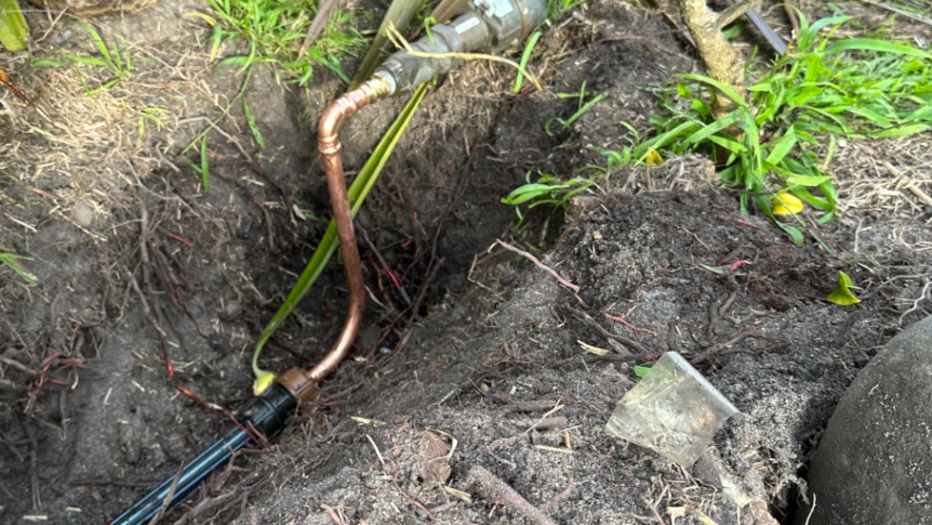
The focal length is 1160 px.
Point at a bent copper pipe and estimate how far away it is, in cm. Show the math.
Pixel: (344, 232)
Opposite edges: (302, 402), (360, 86)
Apparent size = √((360 - 302)² + (402 - 86)²) = 321 px
Real size ≈ 26.1 cm
Depth = focal length · real size / apparent size = 1160 · 26.1 / 321 = 94.3 cm
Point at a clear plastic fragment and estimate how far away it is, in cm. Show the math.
Pixel: (670, 411)
Opposite edges: (609, 419), (732, 403)
Apparent size = √((732 - 609)² + (419 - 403)²) = 124 px
Real size ≈ 7.3 cm
Depth = focal length · real size / apparent size = 1160 · 7.3 / 124 = 68.3 cm
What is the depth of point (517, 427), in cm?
71.4
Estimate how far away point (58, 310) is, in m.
0.913
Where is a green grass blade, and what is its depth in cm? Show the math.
Pixel: (331, 231)
Opposite edges: (251, 366), (426, 84)
Apparent size = √((426 - 251)² + (366 - 84)²) = 332 px
Real size ≈ 28.0 cm
Depth = focal length · real size / apparent size = 1160 · 28.0 / 332 = 97.8 cm
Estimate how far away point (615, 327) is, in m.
0.792
